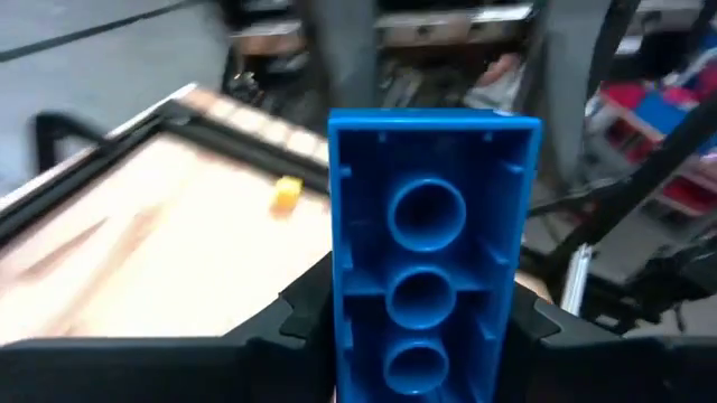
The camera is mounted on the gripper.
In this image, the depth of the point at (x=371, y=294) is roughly 6.9 cm.
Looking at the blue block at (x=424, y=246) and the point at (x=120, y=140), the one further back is the point at (x=120, y=140).
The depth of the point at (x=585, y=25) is 10.6 cm.
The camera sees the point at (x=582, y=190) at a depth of 58.5 cm.
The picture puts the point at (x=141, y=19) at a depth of 287.4 cm.
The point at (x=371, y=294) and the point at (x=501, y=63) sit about 13.4 cm from each other.
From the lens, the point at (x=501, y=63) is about 15.9 cm away.
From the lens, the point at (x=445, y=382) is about 8.3 cm away.
